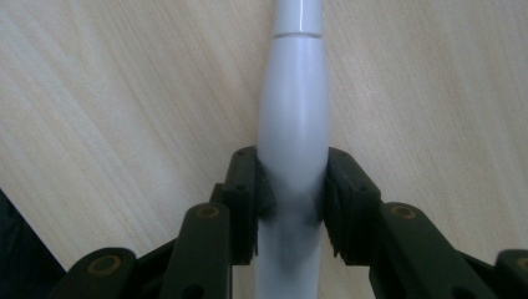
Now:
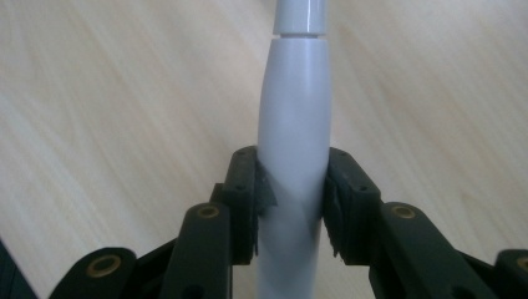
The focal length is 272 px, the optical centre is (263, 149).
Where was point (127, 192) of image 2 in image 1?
[164, 151]
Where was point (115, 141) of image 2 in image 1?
[143, 73]
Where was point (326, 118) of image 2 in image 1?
moved
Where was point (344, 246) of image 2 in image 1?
on the gripper
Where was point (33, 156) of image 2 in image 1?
[25, 86]
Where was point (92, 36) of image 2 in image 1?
out of view
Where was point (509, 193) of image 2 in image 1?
out of view
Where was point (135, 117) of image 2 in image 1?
[173, 36]
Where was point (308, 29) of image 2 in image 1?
moved
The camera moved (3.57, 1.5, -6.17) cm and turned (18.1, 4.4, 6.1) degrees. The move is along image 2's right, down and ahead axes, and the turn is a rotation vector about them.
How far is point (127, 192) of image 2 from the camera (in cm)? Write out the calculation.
Same point in image 1: (164, 151)
Lens distortion: small
Corrected for the turn = (164, 151) rotated by (-18.1, -4.4, -6.1) degrees = (138, 255)
Parallax in y = 255 − 192 = 63 px
Pixels from centre = 255 − 149 = 106 px
Depth = (focal length × move down − pixels from centre × move ahead) ÷ parallax = (272 × 1.5 − 106 × (-6.17)) ÷ 63 = (408 − (-654.02)) ÷ 63 = 1062.02 ÷ 63 = 16.9 cm
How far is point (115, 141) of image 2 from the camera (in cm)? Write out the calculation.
Same point in image 1: (143, 73)
Lens distortion: small
Corrected for the turn = (143, 73) rotated by (-18.1, -4.4, -6.1) degrees = (118, 174)
Parallax in y = 174 − 141 = 33 px
Pixels from centre = 174 − 149 = 25 px
Depth = (focal length × move down − pixels from centre × move ahead) ÷ parallax = (272 × 1.5 − 25 × (-6.17)) ÷ 33 = (408 − (-154.25)) ÷ 33 = 562.25 ÷ 33 = 17.0 cm
